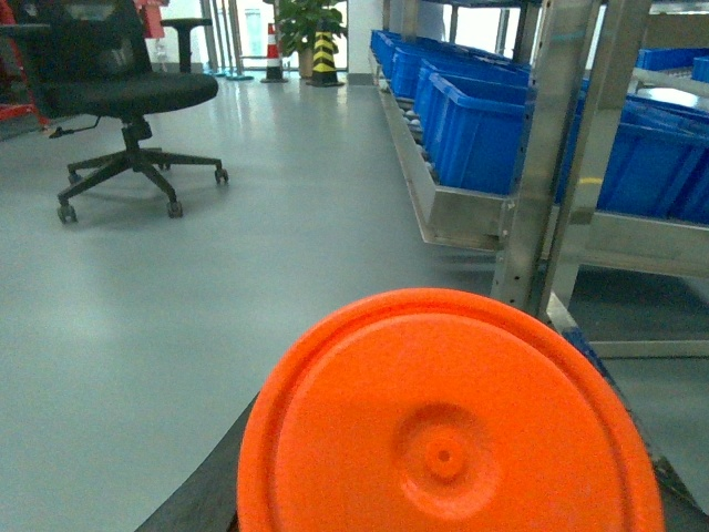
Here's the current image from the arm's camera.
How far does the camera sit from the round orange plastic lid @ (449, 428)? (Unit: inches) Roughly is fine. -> 3
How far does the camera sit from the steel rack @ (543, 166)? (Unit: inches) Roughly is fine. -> 28
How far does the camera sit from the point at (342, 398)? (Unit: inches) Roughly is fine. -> 3
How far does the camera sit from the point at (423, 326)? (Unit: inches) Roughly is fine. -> 3
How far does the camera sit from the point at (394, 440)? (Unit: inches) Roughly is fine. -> 3
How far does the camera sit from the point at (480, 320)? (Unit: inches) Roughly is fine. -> 3
